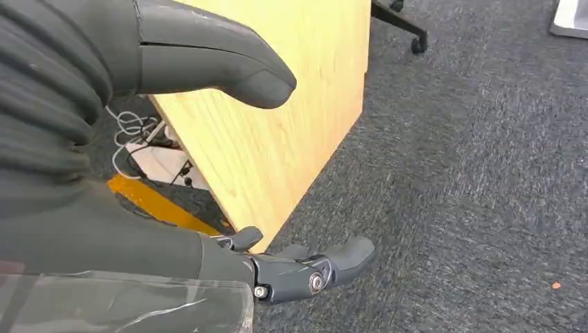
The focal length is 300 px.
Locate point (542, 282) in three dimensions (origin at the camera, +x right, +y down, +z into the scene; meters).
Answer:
(0.516, 0.235, 0.617)

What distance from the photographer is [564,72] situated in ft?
3.195

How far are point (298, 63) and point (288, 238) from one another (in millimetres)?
399

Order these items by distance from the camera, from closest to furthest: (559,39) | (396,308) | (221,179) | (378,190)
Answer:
(221,179) < (396,308) < (378,190) < (559,39)

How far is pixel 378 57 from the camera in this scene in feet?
3.716

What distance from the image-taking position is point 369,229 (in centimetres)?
71.1

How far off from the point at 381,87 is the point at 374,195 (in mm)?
440

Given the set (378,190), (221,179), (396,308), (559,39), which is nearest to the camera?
(221,179)

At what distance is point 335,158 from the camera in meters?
0.842

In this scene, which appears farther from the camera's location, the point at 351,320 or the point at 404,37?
the point at 404,37

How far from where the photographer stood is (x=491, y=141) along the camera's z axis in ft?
2.768

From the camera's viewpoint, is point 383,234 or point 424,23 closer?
point 383,234

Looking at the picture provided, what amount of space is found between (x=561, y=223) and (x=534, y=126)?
0.311 meters

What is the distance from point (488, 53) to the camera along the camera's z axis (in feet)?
3.538

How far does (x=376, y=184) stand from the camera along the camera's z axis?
2.578 feet

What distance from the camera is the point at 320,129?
722 millimetres

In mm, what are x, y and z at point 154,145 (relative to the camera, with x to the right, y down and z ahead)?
(-375, -63, 804)

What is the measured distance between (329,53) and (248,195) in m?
0.334

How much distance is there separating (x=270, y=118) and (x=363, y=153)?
0.403m

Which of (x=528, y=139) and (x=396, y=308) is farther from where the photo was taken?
(x=528, y=139)

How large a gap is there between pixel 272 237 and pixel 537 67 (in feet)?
3.443

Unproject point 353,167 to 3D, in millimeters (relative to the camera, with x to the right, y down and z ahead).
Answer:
(161, -3, 822)

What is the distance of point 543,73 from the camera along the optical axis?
982mm
